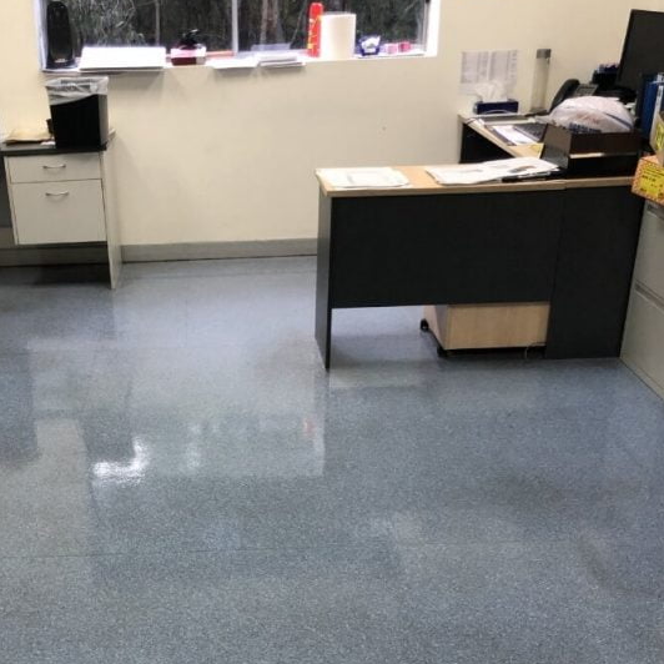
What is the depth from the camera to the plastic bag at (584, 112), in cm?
390.2
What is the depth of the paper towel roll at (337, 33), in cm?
522.3
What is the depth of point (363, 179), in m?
3.900
